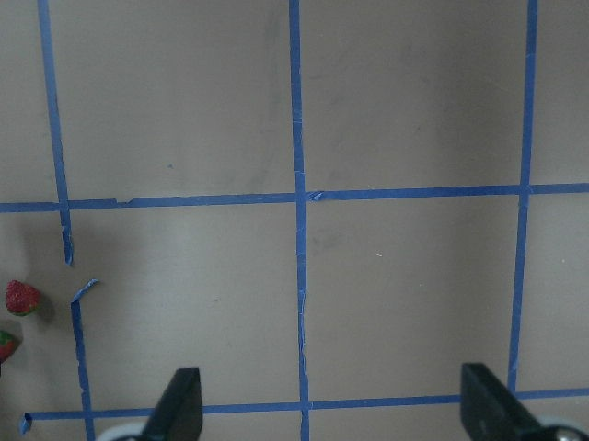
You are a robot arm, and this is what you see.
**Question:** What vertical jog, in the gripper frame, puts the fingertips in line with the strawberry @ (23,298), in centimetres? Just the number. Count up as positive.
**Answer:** -4.6

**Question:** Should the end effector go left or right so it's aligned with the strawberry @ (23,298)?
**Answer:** left

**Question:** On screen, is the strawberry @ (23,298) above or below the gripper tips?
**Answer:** above

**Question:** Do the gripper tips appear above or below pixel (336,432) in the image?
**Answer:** above

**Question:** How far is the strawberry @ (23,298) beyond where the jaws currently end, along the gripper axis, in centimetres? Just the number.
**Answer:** 25.8

